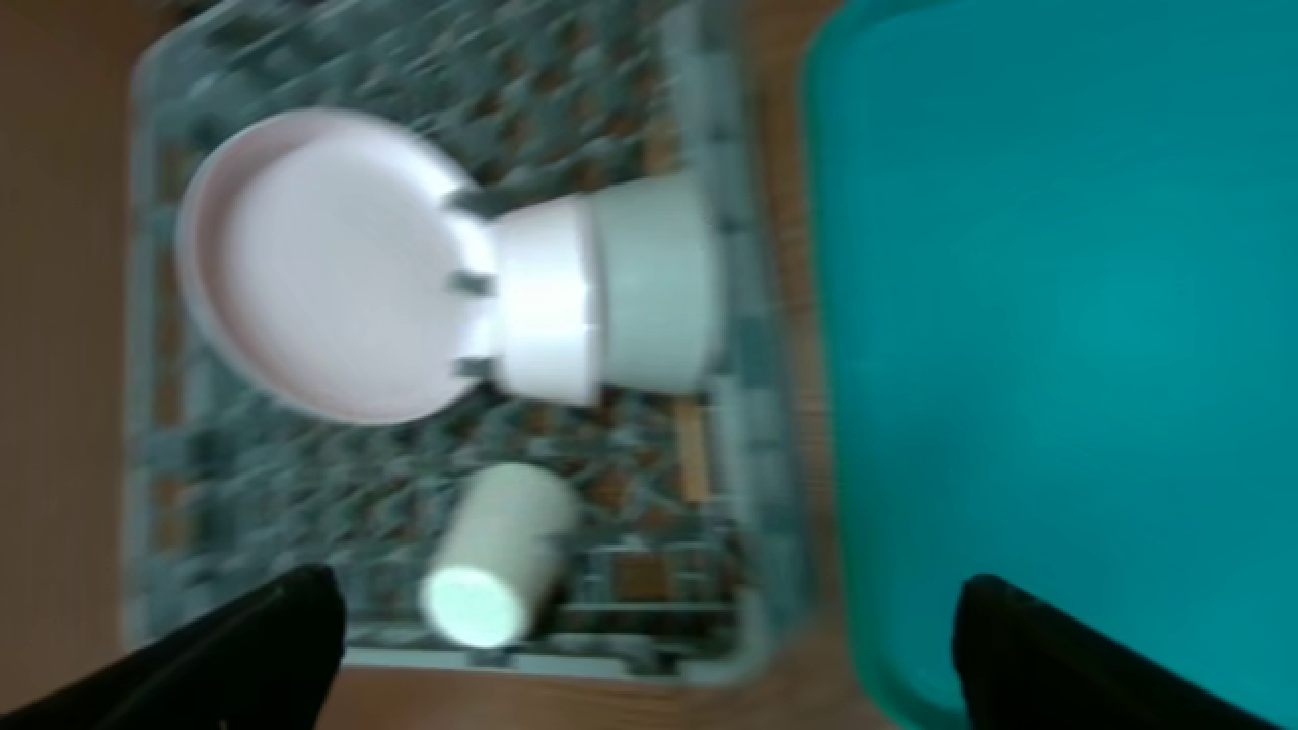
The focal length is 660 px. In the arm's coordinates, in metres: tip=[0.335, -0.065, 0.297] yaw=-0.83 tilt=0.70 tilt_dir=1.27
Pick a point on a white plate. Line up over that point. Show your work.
White plate: pixel (327, 244)
Going straight down, the gripper lands at: (856, 496)
Gap right in the picture ~ -0.298 m
Gap up in the picture ~ 0.148 m
Picture right, in the arm's axes = (cos(yaw), sin(yaw)) = (cos(-0.83), sin(-0.83)) = (0.675, -0.738)
Picture up, in the arm's axes = (-sin(yaw), cos(yaw)) = (0.738, 0.675)
Move = gap right * picture right + gap up * picture up = -0.298 * (0.675, -0.738) + 0.148 * (0.738, 0.675) = (-0.092, 0.320) m
New position = tip + move = (0.335, -0.065) + (-0.092, 0.320) = (0.243, 0.255) m
Length of the move = sqrt((-0.092)**2 + 0.320**2) = 0.333 m
Already lined up (within 0.02 m)? 0.333 >= 0.02, so no
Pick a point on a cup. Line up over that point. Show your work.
Cup: pixel (497, 560)
Going straight down, the gripper lands at: (856, 496)
Gap right in the picture ~ -0.179 m
Gap up in the picture ~ -0.036 m
Picture right, in the arm's axes = (cos(yaw), sin(yaw)) = (cos(-0.83), sin(-0.83)) = (0.675, -0.738)
Picture up, in the arm's axes = (-sin(yaw), cos(yaw)) = (0.738, 0.675)
Move = gap right * picture right + gap up * picture up = -0.179 * (0.675, -0.738) + (-0.036) * (0.738, 0.675) = (-0.147, 0.108) m
New position = tip + move = (0.335, -0.065) + (-0.147, 0.108) = (0.188, 0.043) m
Length of the move = sqrt((-0.147)**2 + 0.108**2) = 0.182 m
Already lined up (within 0.02 m)? 0.182 >= 0.02, so no
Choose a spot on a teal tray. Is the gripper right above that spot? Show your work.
Teal tray: pixel (1051, 138)
Going straight down, the gripper lands at: (856, 496)
Gap right in the picture ~ 0.106 m
Gap up in the picture ~ 0.188 m
Picture right, in the arm's axes = (cos(yaw), sin(yaw)) = (cos(-0.83), sin(-0.83)) = (0.675, -0.738)
Picture up, in the arm's axes = (-sin(yaw), cos(yaw)) = (0.738, 0.675)
Move = gap right * picture right + gap up * picture up = 0.106 * (0.675, -0.738) + 0.188 * (0.738, 0.675) = (0.210, 0.049) m
New position = tip + move = (0.335, -0.065) + (0.210, 0.049) = (0.545, -0.016) m
Length of the move = sqrt(0.210**2 + 0.049**2) = 0.216 m
Lined up (within 0.02 m)? 0.216 >= 0.02, so no
